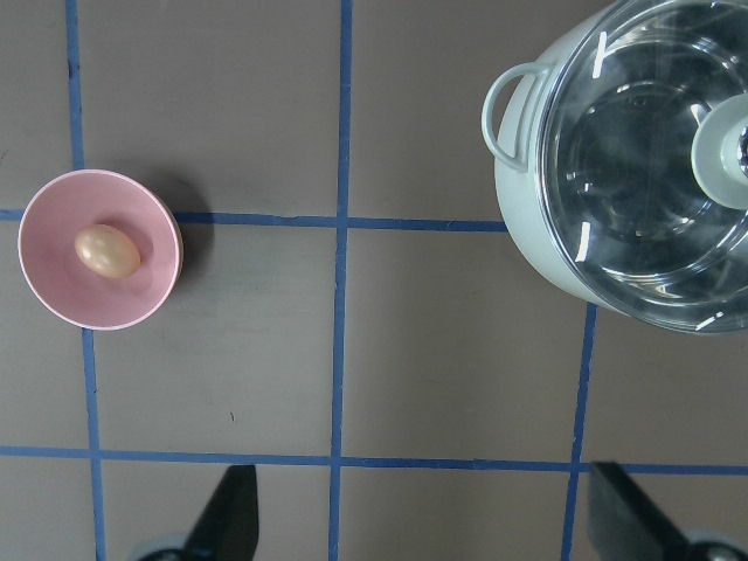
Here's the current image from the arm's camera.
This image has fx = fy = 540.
Question: Is the bowl located at (70,306) more than 6 cm in width?
A. Yes
B. No
Answer: A

Question: Of the egg located at (109,250) and the pot located at (523,205), which one is farther from the camera?
A. the egg
B. the pot
Answer: A

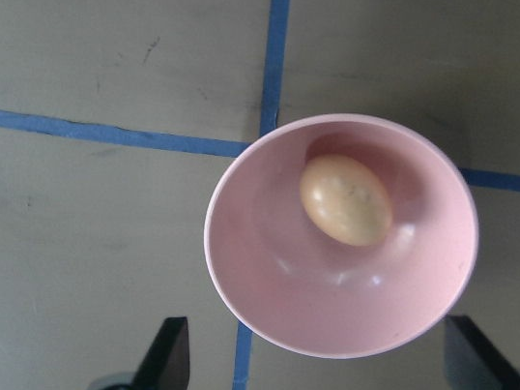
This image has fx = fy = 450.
Question: Is the pink bowl located at (285,303) more than 32 cm in width?
A. Yes
B. No
Answer: B

